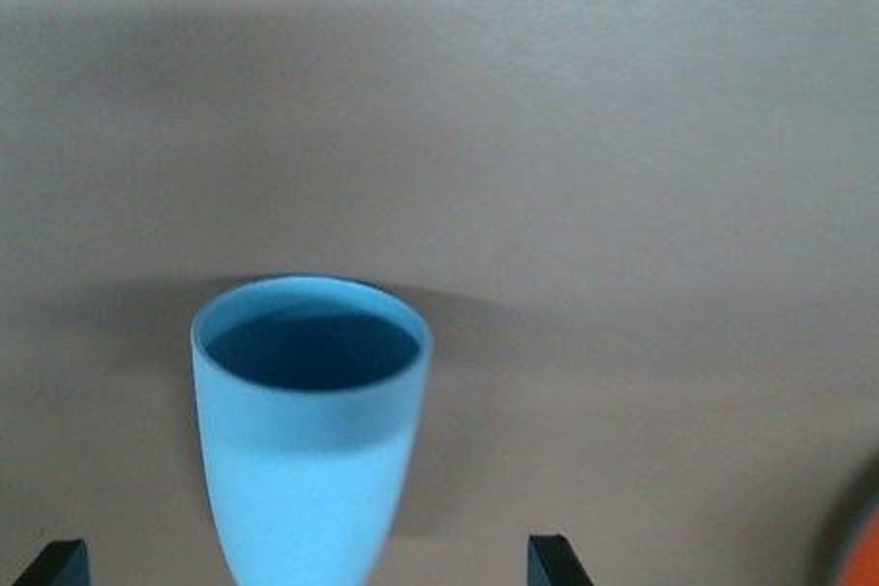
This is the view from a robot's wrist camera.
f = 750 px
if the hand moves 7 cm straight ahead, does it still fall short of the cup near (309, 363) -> yes
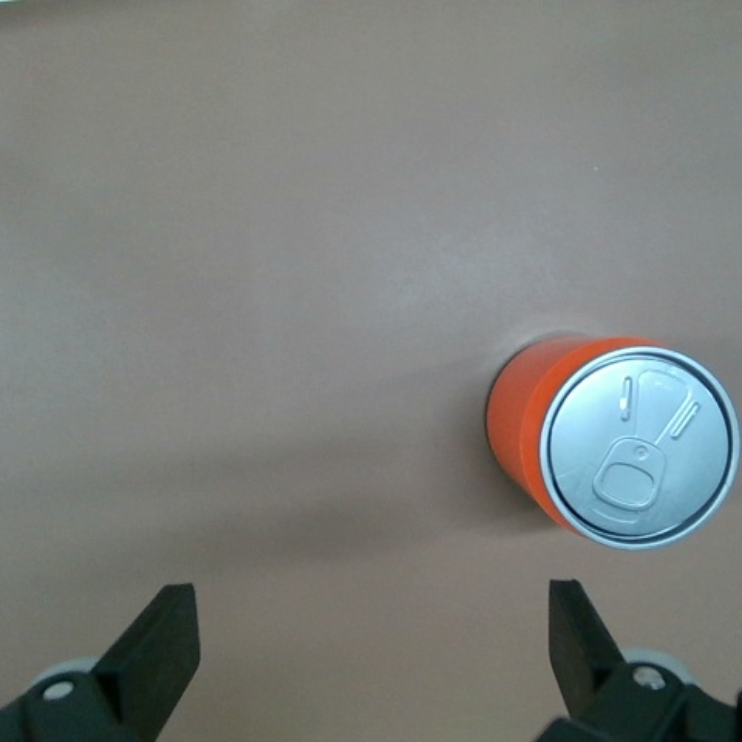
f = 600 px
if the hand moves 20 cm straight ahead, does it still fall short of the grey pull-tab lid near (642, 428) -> yes
